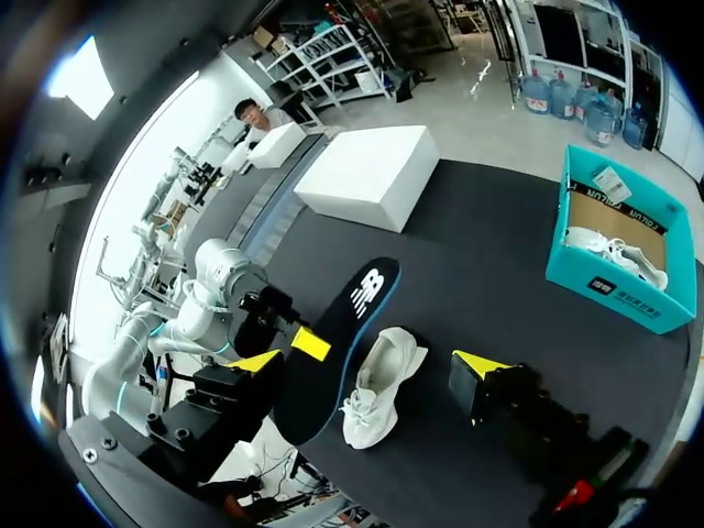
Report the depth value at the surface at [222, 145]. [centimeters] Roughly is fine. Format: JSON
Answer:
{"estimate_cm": 282}
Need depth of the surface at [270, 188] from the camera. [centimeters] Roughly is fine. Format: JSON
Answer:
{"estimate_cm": 119}
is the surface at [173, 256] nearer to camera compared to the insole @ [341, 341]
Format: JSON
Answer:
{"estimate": false}
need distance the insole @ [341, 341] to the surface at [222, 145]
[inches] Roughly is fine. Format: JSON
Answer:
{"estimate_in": 161}
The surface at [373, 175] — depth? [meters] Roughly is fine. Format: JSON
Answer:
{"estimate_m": 0.56}
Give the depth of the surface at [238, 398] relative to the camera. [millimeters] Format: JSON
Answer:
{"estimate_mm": 66}
